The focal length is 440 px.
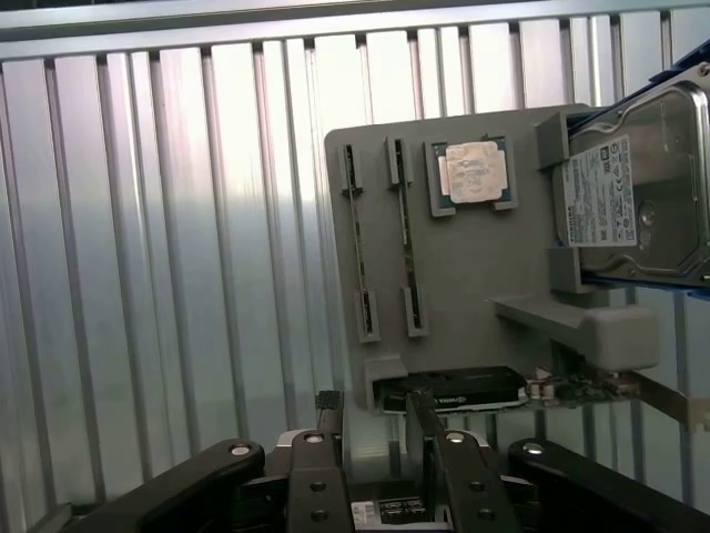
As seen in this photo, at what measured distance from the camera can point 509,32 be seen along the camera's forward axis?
1.113ft

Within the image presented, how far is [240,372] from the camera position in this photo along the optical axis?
34.4cm

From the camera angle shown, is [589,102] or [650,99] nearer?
[650,99]

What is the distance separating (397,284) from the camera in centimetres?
33.4

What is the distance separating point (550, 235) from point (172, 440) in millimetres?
337

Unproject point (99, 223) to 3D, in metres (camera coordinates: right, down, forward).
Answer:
(-0.198, -0.038, 0.338)

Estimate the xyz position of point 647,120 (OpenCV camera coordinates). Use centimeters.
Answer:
(15.1, -7.8, 22.2)

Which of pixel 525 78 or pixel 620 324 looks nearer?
pixel 620 324

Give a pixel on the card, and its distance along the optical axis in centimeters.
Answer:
(466, 389), 27.1 centimeters

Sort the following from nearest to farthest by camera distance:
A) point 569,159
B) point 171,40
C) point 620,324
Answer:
point 620,324
point 569,159
point 171,40

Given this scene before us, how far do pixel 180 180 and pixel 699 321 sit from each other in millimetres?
430

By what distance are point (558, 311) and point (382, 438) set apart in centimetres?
16.9

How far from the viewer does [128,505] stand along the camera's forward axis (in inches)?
3.08

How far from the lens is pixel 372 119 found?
0.338 metres

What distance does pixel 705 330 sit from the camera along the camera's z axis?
1.152ft

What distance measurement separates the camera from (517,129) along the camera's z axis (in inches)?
13.08

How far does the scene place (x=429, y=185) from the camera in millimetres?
323

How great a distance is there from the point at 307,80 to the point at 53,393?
1.042 feet
